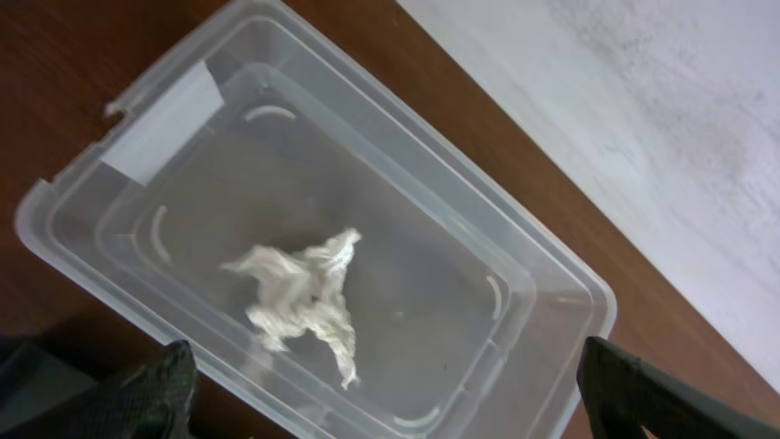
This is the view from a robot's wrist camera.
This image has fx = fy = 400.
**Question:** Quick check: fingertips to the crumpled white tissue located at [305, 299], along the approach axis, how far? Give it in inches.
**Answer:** 6.7 inches from the fingertips.

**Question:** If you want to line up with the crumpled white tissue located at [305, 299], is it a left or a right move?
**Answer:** I'm going with left.

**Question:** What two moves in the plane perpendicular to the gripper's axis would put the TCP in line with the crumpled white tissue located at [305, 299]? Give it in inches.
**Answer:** Go 2.5 inches to the left and 4.3 inches down.

